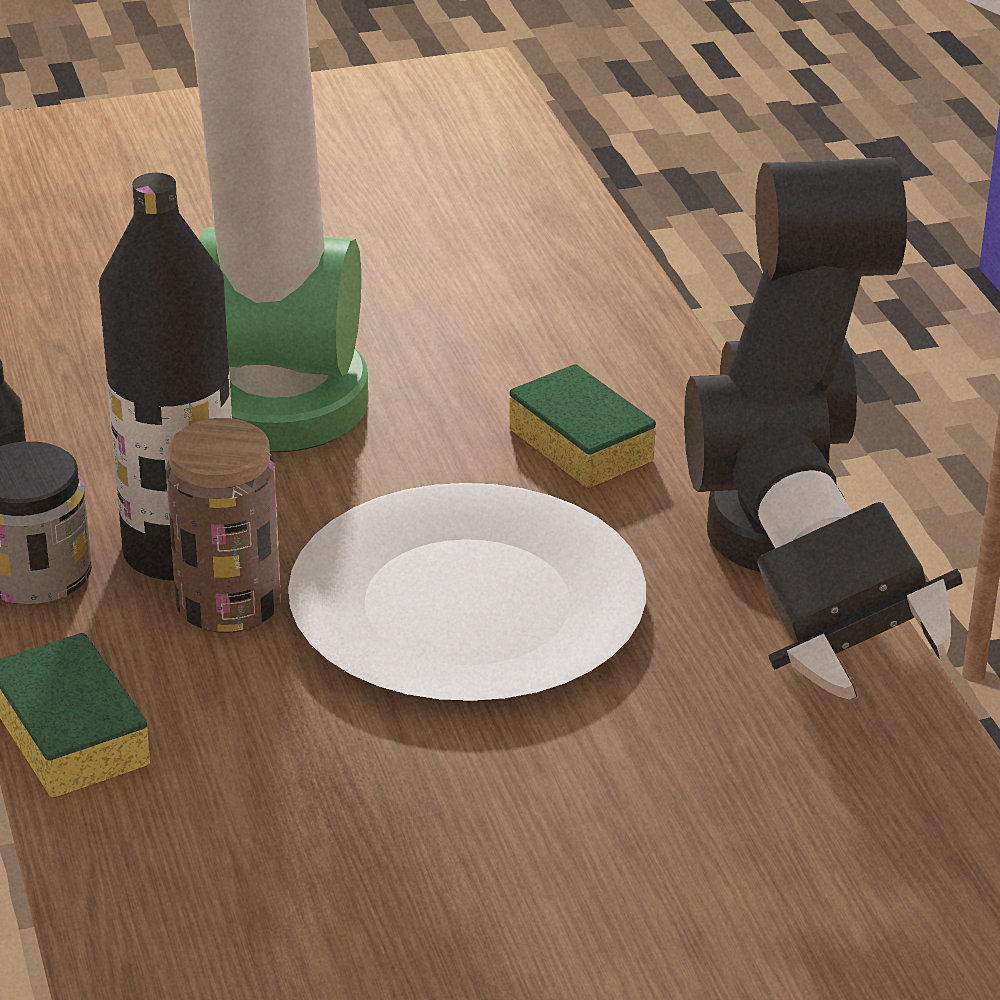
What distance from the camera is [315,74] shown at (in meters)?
2.683

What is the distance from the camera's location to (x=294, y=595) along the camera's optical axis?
6.434ft

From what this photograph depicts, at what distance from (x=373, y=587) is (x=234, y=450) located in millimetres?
170

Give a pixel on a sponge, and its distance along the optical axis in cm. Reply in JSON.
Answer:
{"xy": [71, 715], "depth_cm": 181.4}

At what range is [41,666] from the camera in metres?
1.856

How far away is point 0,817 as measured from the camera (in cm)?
308.7

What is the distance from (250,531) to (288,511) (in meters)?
0.176

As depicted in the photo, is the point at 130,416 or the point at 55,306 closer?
the point at 130,416

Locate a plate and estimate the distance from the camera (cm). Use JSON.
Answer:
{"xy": [467, 591], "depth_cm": 198.9}

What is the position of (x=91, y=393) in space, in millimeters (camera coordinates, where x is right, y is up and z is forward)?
(-335, 87, 2208)

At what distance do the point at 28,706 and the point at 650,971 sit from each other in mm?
463

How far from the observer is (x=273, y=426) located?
212.2cm

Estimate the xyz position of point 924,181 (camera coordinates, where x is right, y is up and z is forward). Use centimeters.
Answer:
(68.4, 51.3, 433.7)

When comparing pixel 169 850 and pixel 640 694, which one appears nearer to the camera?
pixel 169 850

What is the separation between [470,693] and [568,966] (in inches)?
10.06

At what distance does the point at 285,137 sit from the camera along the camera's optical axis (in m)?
1.981

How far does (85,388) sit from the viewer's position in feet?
7.264

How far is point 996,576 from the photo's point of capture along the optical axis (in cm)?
321.1

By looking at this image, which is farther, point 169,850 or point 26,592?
point 26,592
